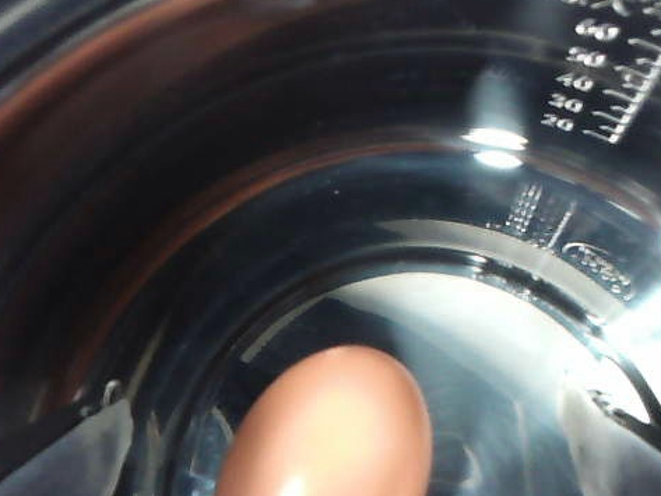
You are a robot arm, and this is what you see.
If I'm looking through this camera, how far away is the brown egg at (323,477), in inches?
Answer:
5 inches.
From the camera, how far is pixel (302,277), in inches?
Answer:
7 inches.
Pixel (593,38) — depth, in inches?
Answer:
5 inches.
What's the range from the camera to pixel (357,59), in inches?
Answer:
5 inches.
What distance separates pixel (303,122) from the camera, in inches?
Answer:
6 inches.
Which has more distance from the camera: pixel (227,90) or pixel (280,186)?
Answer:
Pixel (280,186).
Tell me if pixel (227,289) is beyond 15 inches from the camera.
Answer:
No.
